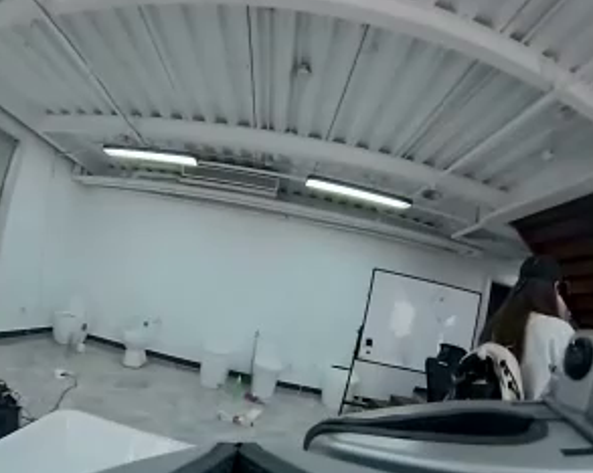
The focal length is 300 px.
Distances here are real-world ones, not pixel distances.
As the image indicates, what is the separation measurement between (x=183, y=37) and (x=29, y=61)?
156.5 centimetres

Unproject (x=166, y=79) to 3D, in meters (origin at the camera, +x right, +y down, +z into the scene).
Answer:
(-1.051, -1.403, 2.423)

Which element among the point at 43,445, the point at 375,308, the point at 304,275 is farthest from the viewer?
the point at 304,275

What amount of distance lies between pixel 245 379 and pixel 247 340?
56.3cm

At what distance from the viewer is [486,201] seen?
321.1cm

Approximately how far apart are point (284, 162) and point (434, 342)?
256.6 centimetres

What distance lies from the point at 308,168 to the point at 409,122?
4.742 ft

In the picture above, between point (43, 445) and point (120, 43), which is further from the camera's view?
point (120, 43)

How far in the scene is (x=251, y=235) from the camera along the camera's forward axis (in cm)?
438.5

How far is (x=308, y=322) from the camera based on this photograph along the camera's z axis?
13.817 feet

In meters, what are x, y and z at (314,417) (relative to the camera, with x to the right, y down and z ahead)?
(0.269, 1.990, 3.035)

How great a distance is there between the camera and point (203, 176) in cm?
379.9

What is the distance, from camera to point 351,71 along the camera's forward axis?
85.18 inches

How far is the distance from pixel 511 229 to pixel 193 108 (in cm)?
388.1

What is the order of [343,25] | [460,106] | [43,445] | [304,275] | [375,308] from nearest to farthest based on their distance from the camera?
[43,445]
[343,25]
[460,106]
[375,308]
[304,275]

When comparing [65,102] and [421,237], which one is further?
[421,237]

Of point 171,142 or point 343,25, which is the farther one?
point 171,142

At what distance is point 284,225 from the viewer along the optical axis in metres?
4.469

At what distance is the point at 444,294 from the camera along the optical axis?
2.944 metres

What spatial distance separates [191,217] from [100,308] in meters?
1.983

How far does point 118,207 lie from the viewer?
423.7cm

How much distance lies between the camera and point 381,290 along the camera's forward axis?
2.888m

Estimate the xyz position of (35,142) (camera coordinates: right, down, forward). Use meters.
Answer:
(-3.279, -1.412, 3.102)
